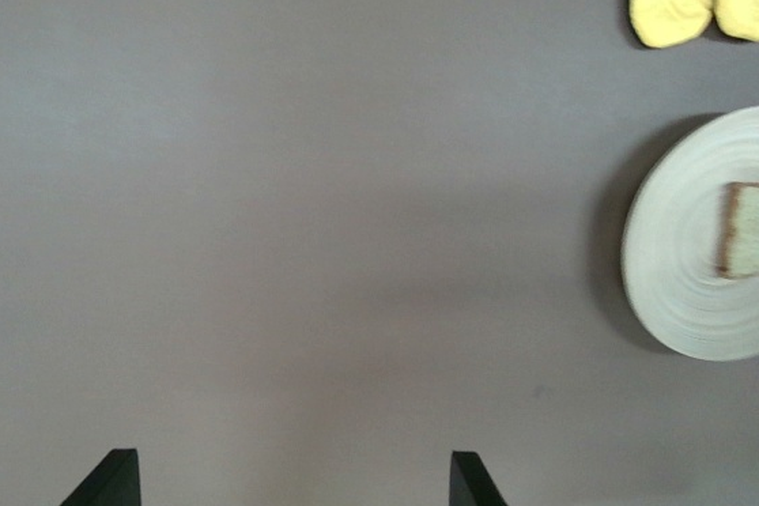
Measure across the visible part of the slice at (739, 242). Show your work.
Real span ≈ 11.4 cm
Edges: (739, 182), (739, 278)
Span in pixels = 278 − 182 = 96 px
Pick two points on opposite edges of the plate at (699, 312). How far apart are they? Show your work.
Real span ≈ 26.8 cm
Edges: (690, 135), (690, 355)
Span in pixels = 355 − 135 = 220 px
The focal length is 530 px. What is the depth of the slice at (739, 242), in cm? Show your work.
Depth = focal length × real span ÷ span in pixels = 530 × 11.4 ÷ 96 = 62.9 cm
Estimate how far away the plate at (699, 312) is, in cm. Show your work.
Depth = focal length × real span ÷ span in pixels = 530 × 26.8 ÷ 220 = 64.6 cm
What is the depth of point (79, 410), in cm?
63.1
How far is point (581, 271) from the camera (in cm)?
64.6
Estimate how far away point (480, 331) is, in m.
0.653
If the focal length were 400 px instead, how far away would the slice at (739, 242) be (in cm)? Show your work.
Depth = focal length × real span ÷ span in pixels = 400 × 11.4 ÷ 96 = 47.5 cm
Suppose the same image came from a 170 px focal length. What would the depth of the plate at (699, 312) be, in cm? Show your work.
Depth = focal length × real span ÷ span in pixels = 170 × 26.8 ÷ 220 = 20.7 cm
